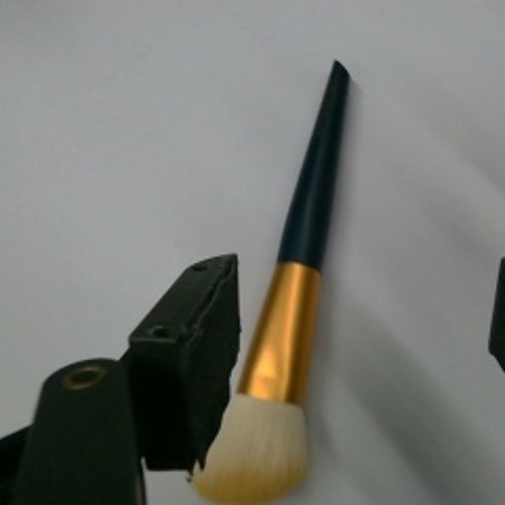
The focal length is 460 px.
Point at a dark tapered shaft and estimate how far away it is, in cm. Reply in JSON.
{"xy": [304, 236], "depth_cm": 16.5}
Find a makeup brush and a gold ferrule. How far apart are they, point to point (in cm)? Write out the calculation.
Makeup brush: at (255, 468), depth ≈ 13.4 cm
Gold ferrule: at (276, 365), depth ≈ 14.8 cm
Offset in the image plane ≈ 2.8 cm
Depth offset = 14.8 − 13.4 = 1.4 cm
Straight-line distance = √(offset in the image plane² + depth offset²) = √(2.8² + 1.4²) = 3.1 cm
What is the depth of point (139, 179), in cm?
19.5
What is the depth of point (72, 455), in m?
0.051
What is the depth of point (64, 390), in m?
0.063
